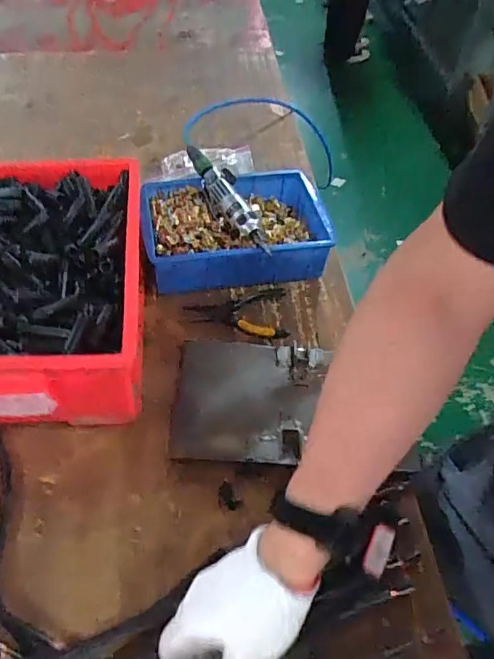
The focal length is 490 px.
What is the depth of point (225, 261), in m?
0.79
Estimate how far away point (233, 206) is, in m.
0.79
